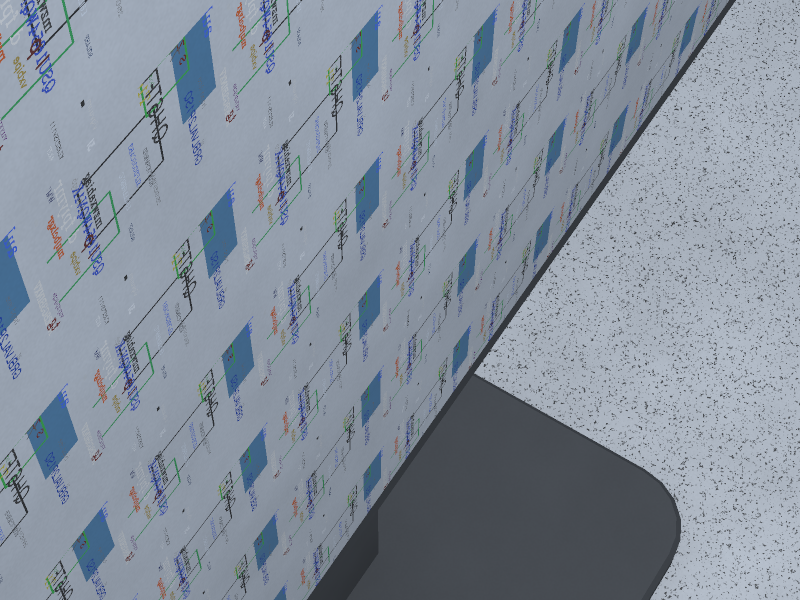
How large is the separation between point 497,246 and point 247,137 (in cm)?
21.3

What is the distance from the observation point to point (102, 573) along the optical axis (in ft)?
1.216

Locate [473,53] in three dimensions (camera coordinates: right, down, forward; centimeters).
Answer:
(1.7, -5.8, 41.9)

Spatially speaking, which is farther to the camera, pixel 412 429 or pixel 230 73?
pixel 412 429

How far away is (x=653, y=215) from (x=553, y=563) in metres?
0.164

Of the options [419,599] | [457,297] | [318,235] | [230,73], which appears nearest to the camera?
[230,73]

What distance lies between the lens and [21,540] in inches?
12.80

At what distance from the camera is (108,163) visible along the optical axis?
28.2cm

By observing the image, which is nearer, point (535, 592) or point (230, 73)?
point (230, 73)

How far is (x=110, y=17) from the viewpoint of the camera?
260mm

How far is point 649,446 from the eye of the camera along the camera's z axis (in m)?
0.673

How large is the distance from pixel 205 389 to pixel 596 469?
0.311 metres

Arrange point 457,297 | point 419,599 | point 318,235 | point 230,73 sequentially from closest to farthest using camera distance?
1. point 230,73
2. point 318,235
3. point 457,297
4. point 419,599

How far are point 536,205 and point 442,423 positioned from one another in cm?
14.3

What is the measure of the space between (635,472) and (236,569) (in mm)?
239

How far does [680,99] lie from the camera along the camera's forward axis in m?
0.756

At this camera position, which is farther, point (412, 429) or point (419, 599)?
point (419, 599)

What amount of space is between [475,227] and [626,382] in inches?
8.16

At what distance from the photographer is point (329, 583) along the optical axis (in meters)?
0.596

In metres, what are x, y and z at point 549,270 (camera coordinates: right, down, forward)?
(0.060, -0.012, 0.712)

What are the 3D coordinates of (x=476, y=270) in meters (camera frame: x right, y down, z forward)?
(0.023, -0.009, 0.522)

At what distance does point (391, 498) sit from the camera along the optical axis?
650 mm

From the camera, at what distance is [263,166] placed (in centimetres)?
33.9
